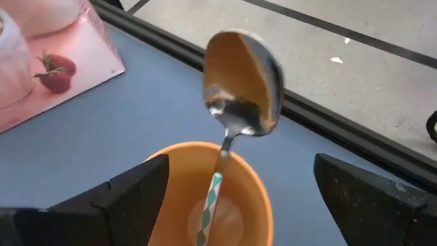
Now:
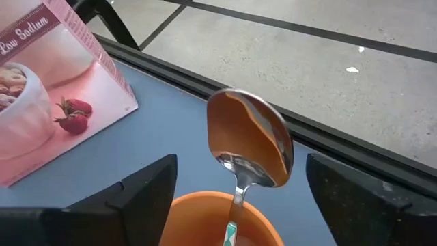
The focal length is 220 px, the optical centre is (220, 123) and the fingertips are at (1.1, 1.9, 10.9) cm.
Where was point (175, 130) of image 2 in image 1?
[162, 96]
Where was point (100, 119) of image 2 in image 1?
[84, 79]
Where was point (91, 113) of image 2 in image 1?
[75, 72]
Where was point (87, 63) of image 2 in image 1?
[73, 15]
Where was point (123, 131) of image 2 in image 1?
[108, 94]
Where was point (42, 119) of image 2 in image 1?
[20, 72]
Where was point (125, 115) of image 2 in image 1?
[111, 78]
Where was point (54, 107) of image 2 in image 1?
[34, 61]
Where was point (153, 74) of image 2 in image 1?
[142, 39]
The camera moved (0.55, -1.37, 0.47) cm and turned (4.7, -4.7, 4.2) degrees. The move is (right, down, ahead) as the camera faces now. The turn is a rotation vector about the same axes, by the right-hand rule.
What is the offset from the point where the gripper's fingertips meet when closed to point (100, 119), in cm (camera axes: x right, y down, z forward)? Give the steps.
Same point in image 1: (84, 79)
Lens distortion: small
With the camera's turn undone = (84, 79) rotated by (-4.7, 4.7, -4.2) degrees = (107, 108)
Parallax in y = 108 - 119 = -11 px
Pixels from centre = 108 - 123 = -15 px
Depth = (focal length * move down - pixels from centre * move ahead) / parallax = (220 * (-1.37) - (-15) * 0.47) / (-11) = (-301.4 - (-7.05)) / (-11) = -294.35 / (-11) = 26.8 cm
Right of the camera = (x - centre x) * depth / focal length = (100 - 220) * 26.8 / 220 = -14.6 cm
Down from the camera = (y - centre y) * depth / focal length = (119 - 123) * 26.8 / 220 = -0.5 cm
Offset = (right, down, depth) - fingertips = (-14.6, -0.5, 26.8) - (1.1, 1.9, 10.9) = (-15.7, -2.4, 15.9) cm
Is that point where the fingertips would close? no
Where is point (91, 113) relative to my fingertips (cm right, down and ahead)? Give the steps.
Same point in image 1: (75, 72)
Lens distortion: small
With the camera's turn undone = (75, 72) rotated by (-4.7, 4.7, -4.2) degrees = (99, 102)
Parallax in y = 102 - 113 = -11 px
Pixels from centre = 102 - 123 = -21 px
Depth = (focal length * move down - pixels from centre * move ahead) / parallax = (220 * (-1.37) - (-21) * 0.47) / (-11) = (-301.4 - (-9.87)) / (-11) = -291.53 / (-11) = 26.5 cm
Right of the camera = (x - centre x) * depth / focal length = (91 - 220) * 26.5 / 220 = -15.5 cm
Down from the camera = (y - centre y) * depth / focal length = (113 - 123) * 26.5 / 220 = -1.2 cm
Offset = (right, down, depth) - fingertips = (-15.5, -1.2, 26.5) - (1.1, 1.9, 10.9) = (-16.6, -3.1, 15.6) cm
Is that point where the fingertips would close? no
